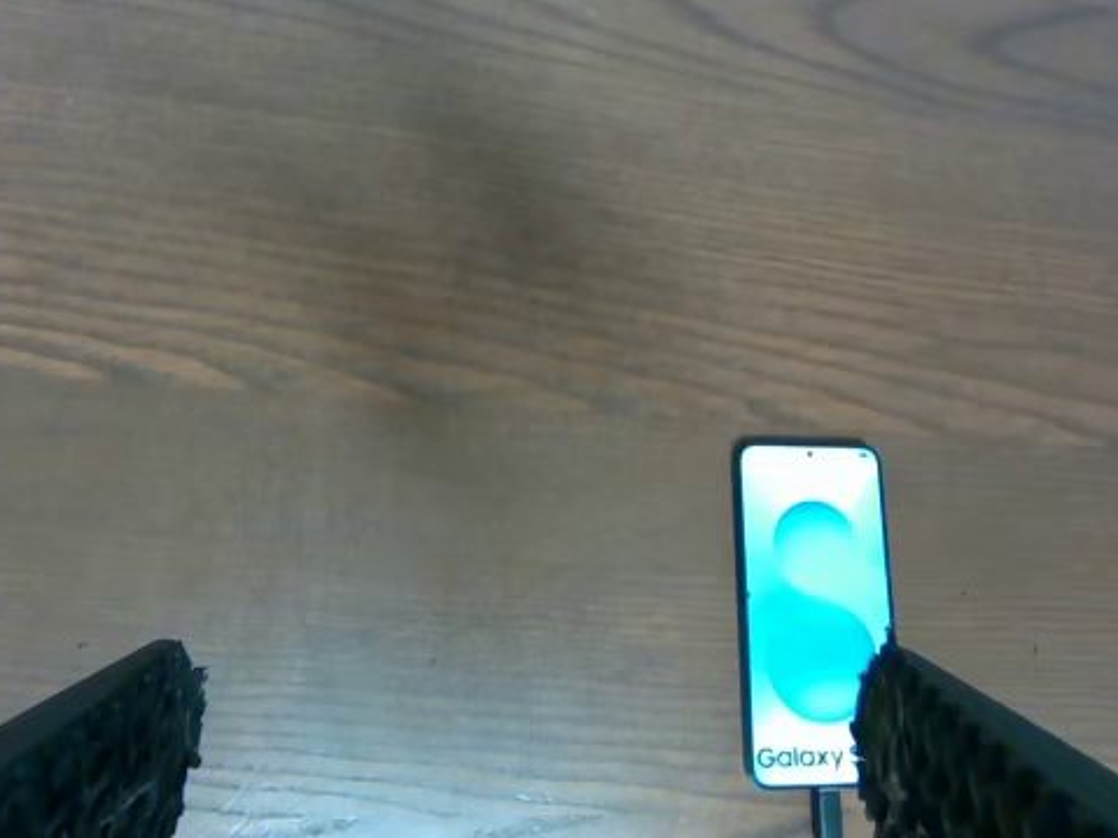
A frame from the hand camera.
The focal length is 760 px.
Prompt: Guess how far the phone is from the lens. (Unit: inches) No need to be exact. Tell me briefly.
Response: About 14 inches.

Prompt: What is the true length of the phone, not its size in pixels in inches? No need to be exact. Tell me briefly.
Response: It measures roughly 6 inches.

